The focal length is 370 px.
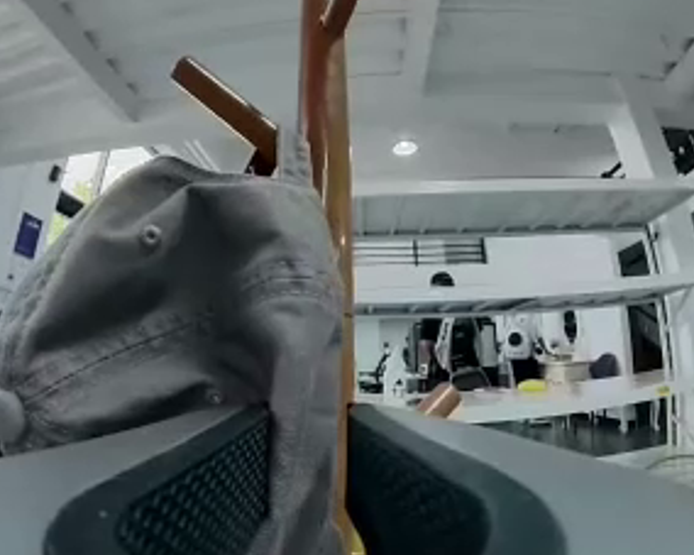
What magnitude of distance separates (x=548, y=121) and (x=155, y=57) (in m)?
2.63

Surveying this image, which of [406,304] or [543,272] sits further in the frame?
[543,272]

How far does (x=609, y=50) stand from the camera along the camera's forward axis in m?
1.85

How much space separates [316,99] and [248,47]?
7.027 feet

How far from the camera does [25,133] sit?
7.558 feet

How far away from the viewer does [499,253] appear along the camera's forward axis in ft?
22.42

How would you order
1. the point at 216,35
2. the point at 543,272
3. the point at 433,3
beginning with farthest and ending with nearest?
1. the point at 543,272
2. the point at 216,35
3. the point at 433,3

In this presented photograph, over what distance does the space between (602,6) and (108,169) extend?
537.7cm

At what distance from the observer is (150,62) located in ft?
6.16

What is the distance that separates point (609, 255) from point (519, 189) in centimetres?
338.5

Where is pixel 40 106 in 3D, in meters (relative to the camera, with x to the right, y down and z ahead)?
(-2.417, -1.305, 2.125)

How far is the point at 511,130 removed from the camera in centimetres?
484.0

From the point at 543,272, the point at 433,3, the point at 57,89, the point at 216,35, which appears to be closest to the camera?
the point at 433,3

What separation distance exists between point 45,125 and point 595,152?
7029mm

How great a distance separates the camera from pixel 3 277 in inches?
113.93

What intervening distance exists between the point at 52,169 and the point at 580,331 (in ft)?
22.42

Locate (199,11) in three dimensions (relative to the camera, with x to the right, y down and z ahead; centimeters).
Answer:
(-76.9, -141.6, 155.6)

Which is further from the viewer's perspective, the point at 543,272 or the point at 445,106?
the point at 543,272

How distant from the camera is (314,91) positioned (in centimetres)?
20.4

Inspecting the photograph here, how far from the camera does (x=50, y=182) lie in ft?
11.07

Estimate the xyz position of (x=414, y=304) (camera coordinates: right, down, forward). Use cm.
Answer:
(27.6, 11.2, 152.6)

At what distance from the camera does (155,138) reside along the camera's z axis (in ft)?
7.52

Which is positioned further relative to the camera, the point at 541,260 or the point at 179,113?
the point at 541,260
